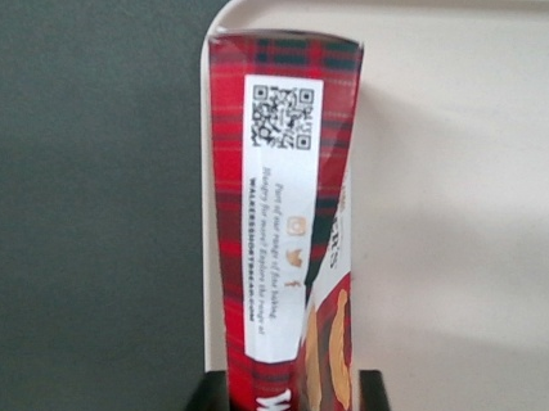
The camera's distance to the surface at [462, 276] comes out to 0.227 m.
The camera sees the surface at [496, 181] at a depth of 0.219 m.
The estimated depth of the surface at [107, 360] from the camera is 0.258 m.
The z-distance from the camera to the surface at [100, 367] is 0.259 m.
The camera's distance to the surface at [184, 365] comes out to 0.254 m.
